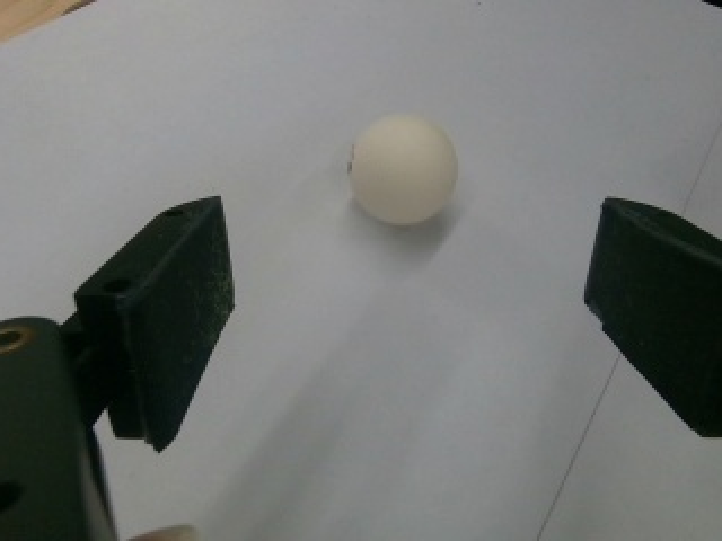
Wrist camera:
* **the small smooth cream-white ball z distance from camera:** 160 mm
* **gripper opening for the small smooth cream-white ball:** 37 mm
